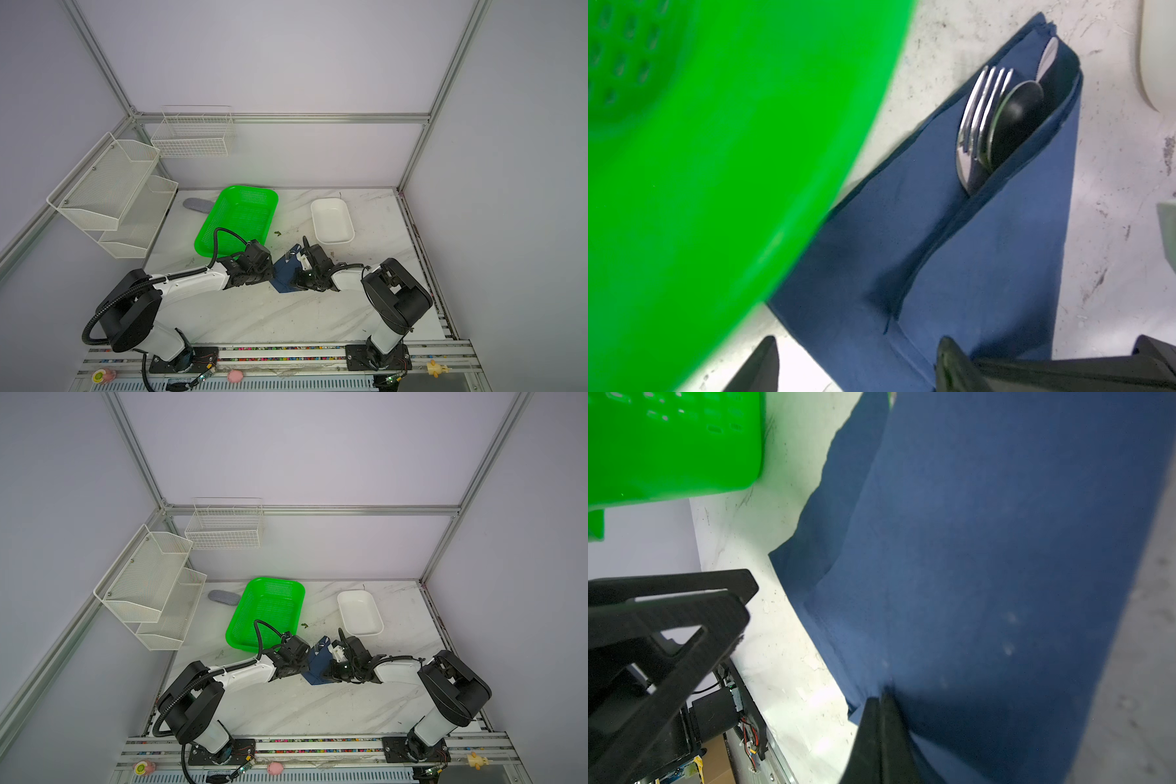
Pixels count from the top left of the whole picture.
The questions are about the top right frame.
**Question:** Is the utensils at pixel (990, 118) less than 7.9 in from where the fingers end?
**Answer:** yes

